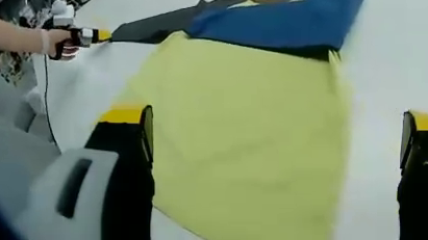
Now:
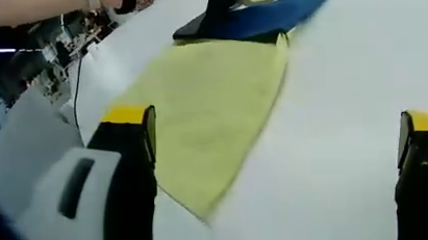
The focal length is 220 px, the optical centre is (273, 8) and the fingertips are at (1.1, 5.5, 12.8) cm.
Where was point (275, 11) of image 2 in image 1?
[297, 14]
